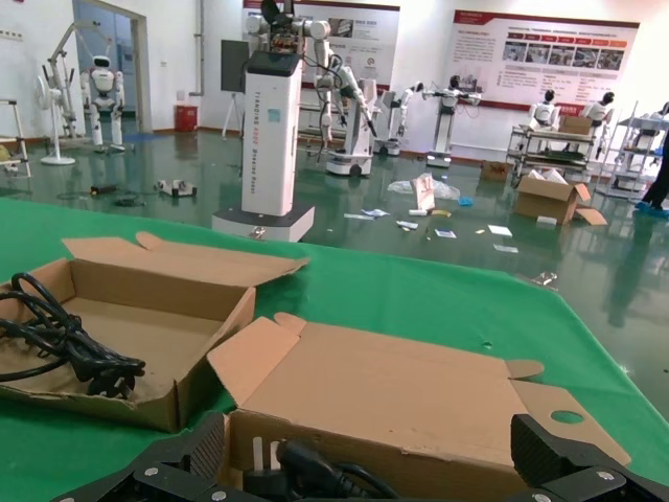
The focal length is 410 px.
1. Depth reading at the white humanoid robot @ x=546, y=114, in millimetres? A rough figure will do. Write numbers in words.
Five thousand six hundred thirty millimetres
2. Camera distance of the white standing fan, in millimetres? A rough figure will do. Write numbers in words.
Four thousand seven hundred forty-three millimetres
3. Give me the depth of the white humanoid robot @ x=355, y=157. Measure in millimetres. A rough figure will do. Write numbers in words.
Five thousand six hundred forty-three millimetres
